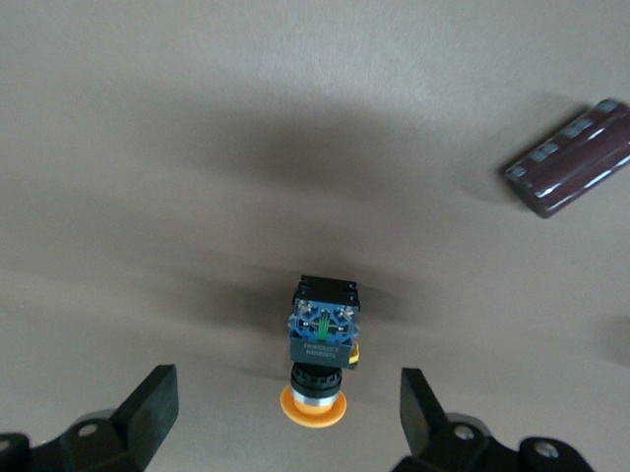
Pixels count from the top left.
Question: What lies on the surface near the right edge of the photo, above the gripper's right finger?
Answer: A shiny dark maroon object

Question: Judging from the image, how far is the point at x=263, y=229 from the yellow button at pixel x=320, y=350? Measure in mm. Number only.
Answer: 72

Question: If I'm looking through this camera, how far away is the point at x=125, y=262? Measure in mm. Number only.
Answer: 222

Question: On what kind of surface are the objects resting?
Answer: The objects are resting on a plain, greyish-beige surface.

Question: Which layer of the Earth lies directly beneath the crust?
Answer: The mantle

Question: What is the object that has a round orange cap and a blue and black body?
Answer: A push-button switch

Question: Checking: how far is the yellow button at pixel x=320, y=350 from my camera right now? Measure in mm. Number only.
Answer: 203

